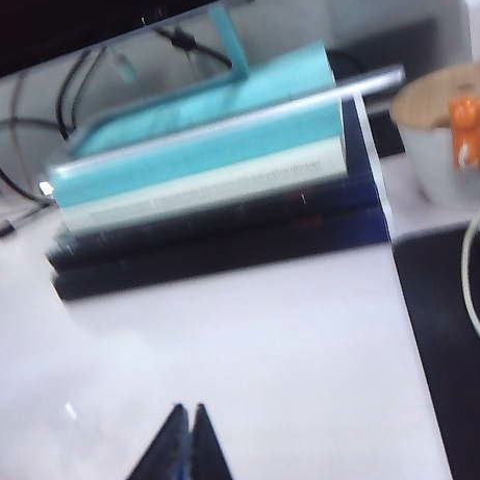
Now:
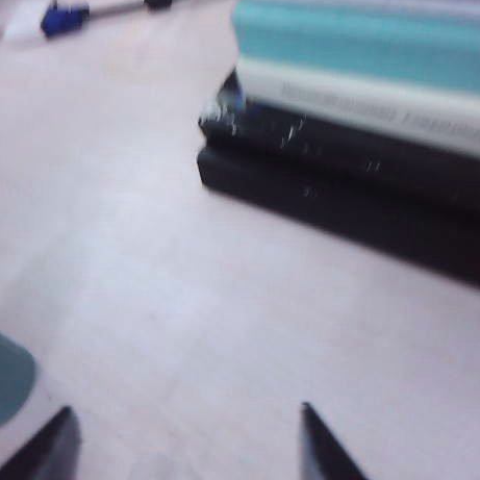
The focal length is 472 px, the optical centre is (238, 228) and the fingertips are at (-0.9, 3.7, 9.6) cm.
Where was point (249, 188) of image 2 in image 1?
[91, 285]
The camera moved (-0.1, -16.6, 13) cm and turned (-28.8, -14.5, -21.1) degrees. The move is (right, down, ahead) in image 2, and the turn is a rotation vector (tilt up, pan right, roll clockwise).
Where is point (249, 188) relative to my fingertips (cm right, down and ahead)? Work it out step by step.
Match in image 1: (91, 285)
Lens distortion: small
With the camera's turn undone = (91, 285) rotated by (28.8, 14.5, 21.1) degrees = (242, 7)
Disparity in y = 7 - 188 = -181 px
Pixels from centre = 7 - 228 = -221 px
Depth = (focal length * move down - pixels from centre * move ahead) / disparity = (472 * (-16.6) - (-221) * 13) / (-181) = (-7835.2 - (-2873)) / (-181) = -4962.2 / (-181) = 27.4 cm
Right of the camera = (x - centre x) * depth / focal length = (249 - 238) * 27.4 / 472 = 0.6 cm
Down from the camera = (y - centre y) * depth / focal length = (188 - 228) * 27.4 / 472 = -2.3 cm
From the fingertips = (right, down, depth) - fingertips = (0.6, -2.3, 27.4) - (-0.9, 3.7, 9.6) = (1.5, -6.0, 17.8) cm
Between the fingers? no
